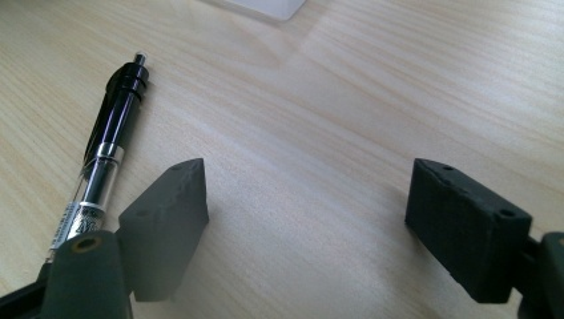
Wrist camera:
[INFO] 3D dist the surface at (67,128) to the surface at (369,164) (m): 0.129
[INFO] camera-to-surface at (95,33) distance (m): 0.156
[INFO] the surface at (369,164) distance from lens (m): 0.115
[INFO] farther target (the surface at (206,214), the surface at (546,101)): surface at (546,101)
